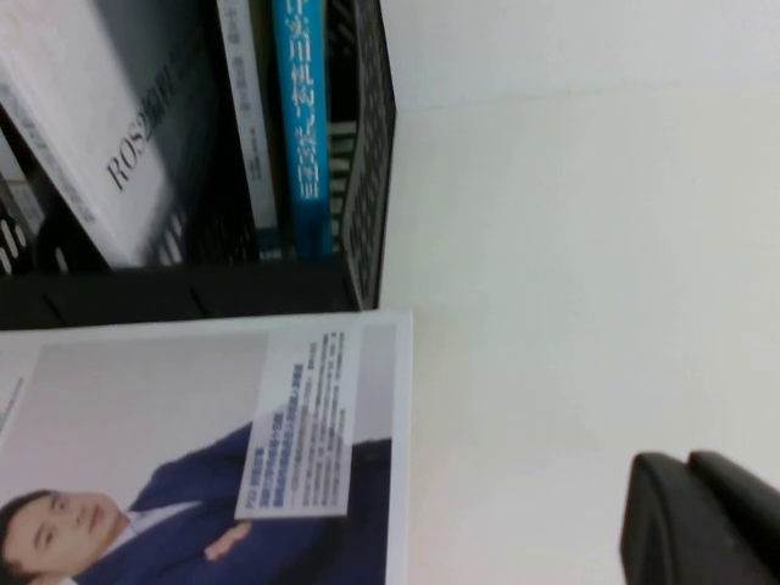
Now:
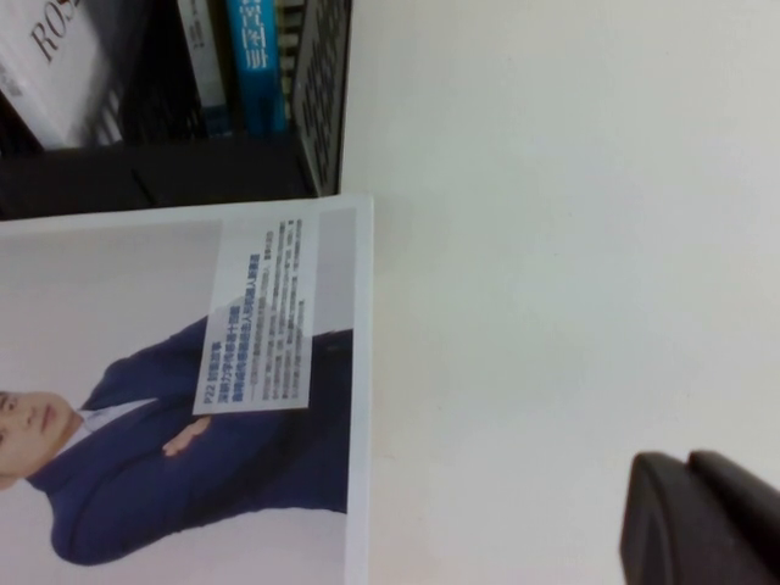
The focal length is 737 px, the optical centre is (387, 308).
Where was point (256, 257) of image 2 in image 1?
[300, 367]
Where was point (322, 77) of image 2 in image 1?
[367, 203]
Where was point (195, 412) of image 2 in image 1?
[237, 516]
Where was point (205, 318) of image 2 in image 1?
[250, 424]
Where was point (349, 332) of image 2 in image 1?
[387, 441]
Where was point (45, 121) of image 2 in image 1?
[116, 241]
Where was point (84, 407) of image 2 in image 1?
[131, 508]
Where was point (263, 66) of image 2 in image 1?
[315, 197]
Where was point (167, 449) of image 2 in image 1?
[209, 552]
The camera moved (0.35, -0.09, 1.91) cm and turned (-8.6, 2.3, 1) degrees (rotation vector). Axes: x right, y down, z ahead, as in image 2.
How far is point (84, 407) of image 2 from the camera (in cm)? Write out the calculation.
Match in image 1: (131, 508)
Lens distortion: small
With the camera's turn undone = (131, 508) rotated by (8.6, -2.3, -1) degrees = (108, 400)
Disparity in x = 108 − 84 = 24 px
Pixels from centre = 108 − 387 = -279 px
Depth = (focal length × move right − pixels from centre × move ahead) / disparity = (737 × 0.35 − (-279) × 1.91) / 24 = (257.95 − (-532.89)) / 24 = 790.84 / 24 = 33.0 cm
